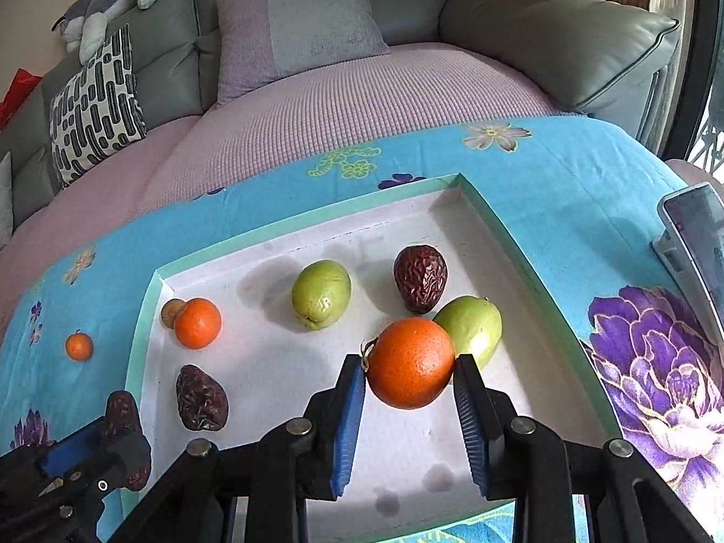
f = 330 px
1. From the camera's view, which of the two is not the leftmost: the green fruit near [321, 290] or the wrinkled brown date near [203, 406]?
the green fruit
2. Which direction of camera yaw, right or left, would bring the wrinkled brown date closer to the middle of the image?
left
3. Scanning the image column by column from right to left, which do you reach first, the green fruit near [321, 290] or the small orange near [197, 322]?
the green fruit
